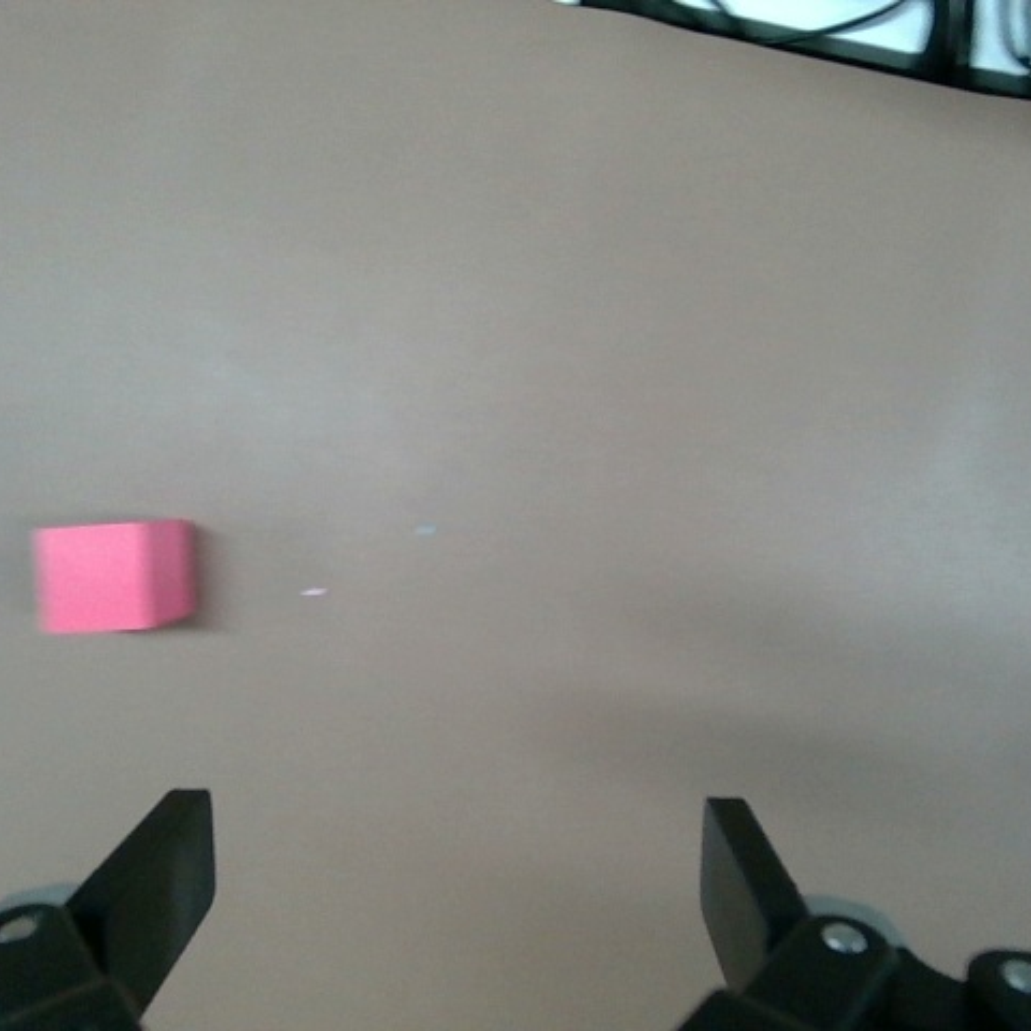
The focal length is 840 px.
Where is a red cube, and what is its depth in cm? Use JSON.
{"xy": [117, 576], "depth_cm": 45.8}
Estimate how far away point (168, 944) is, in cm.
13.1
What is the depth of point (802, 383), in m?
0.509
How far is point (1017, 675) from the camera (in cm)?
51.1
